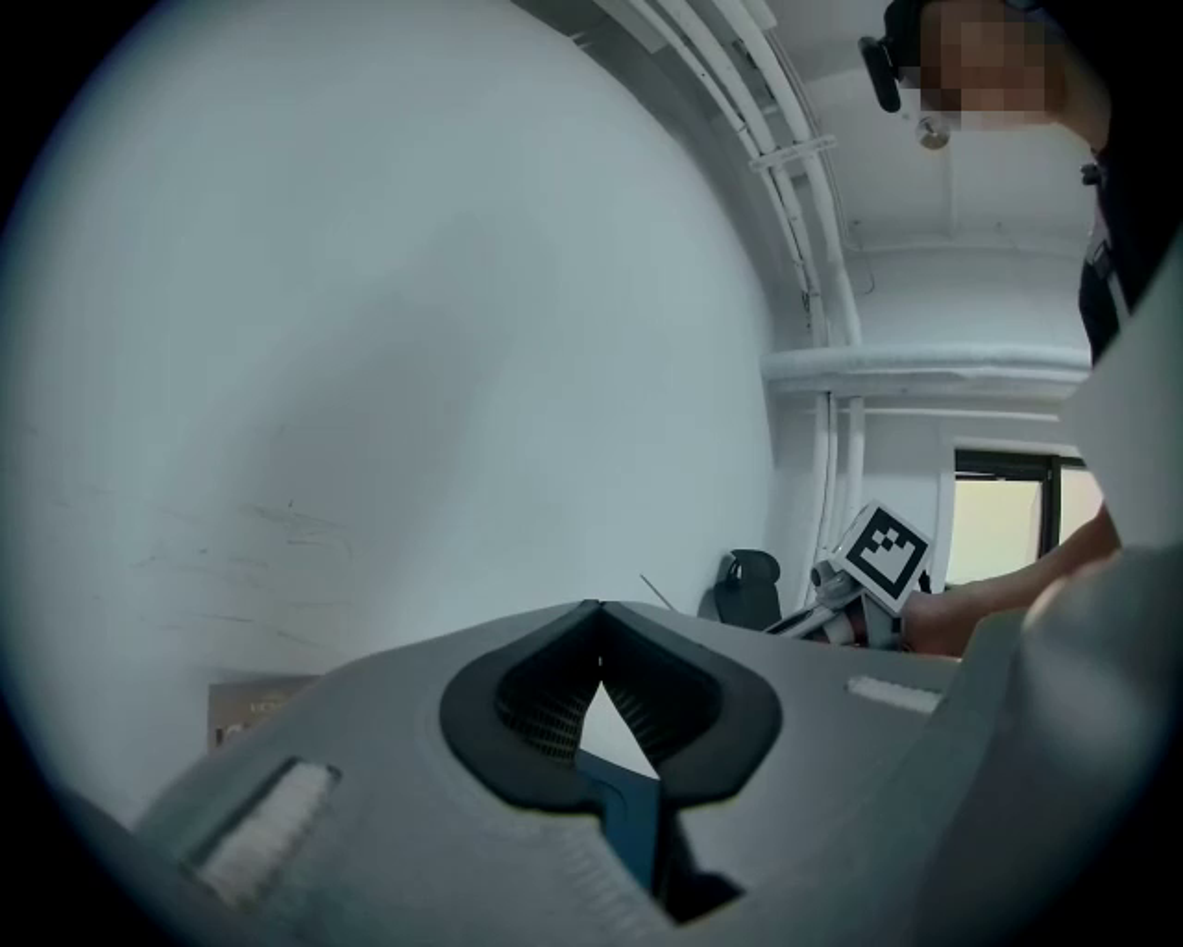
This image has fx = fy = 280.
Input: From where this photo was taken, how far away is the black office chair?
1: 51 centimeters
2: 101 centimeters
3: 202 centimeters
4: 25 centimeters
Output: 2
